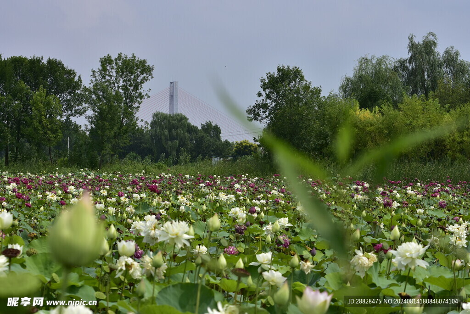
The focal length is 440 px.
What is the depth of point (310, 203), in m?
0.92
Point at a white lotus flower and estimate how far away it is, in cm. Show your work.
Location: (409, 255)
Edge pixels: (392, 259), (424, 253)
Span in pixels = sqrt((424 - 392)^2 + (259 - 253)^2) = 33 px
Actual span ≈ 16.0 cm
Distance = focal length * actual span / span in pixels = 440 * 16.0 / 33 = 213.3 cm
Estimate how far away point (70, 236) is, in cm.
101.5
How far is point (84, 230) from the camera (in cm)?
101.7
